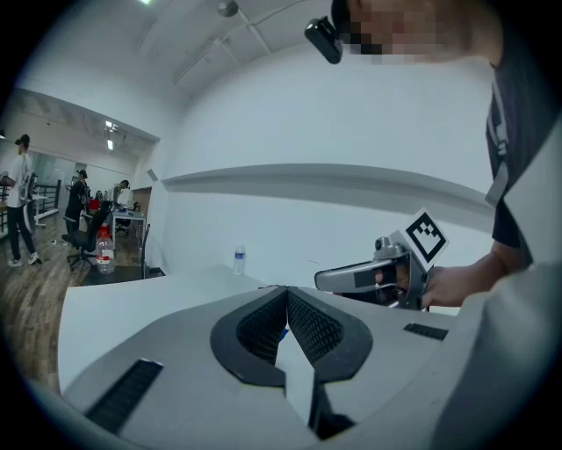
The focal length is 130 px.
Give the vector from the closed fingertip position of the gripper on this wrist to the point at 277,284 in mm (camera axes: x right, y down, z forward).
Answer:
(-40, 328, 680)

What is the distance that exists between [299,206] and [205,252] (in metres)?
0.951

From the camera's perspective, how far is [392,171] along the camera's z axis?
450 millimetres

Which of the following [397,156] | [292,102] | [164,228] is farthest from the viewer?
[164,228]

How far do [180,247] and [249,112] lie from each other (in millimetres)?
1544

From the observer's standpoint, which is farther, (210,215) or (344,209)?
(210,215)

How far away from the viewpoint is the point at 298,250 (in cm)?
74.4

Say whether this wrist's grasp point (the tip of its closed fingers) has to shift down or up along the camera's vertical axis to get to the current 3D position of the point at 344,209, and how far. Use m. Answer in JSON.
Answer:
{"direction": "up", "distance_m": 0.127}

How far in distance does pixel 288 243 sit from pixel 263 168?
46.4 centimetres

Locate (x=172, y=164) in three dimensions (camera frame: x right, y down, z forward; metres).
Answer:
(-1.389, -0.749, 1.317)

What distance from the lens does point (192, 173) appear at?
1.034m

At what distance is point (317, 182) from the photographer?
2.349ft

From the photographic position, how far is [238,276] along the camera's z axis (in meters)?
0.843

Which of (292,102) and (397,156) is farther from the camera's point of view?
(292,102)

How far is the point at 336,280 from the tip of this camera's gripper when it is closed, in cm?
8.8

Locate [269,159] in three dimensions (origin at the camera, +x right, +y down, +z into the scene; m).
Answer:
(-0.071, -0.352, 0.682)

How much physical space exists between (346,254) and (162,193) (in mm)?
2395

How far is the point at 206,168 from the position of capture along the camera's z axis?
93.0 centimetres

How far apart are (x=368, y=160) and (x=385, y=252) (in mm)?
485

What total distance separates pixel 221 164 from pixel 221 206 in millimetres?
333

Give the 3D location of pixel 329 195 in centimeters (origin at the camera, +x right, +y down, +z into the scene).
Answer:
(25.6, -15.3, 68.4)

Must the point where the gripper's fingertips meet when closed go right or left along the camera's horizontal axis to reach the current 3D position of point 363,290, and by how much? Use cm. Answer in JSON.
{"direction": "right", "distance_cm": 10.1}

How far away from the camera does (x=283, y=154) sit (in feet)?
2.129

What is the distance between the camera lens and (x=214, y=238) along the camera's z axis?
104.3cm

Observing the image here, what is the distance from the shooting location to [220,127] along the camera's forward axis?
3.049 feet

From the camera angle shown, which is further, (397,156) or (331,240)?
(331,240)

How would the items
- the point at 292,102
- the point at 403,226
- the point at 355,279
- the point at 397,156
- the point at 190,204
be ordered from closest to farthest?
the point at 355,279, the point at 397,156, the point at 403,226, the point at 292,102, the point at 190,204
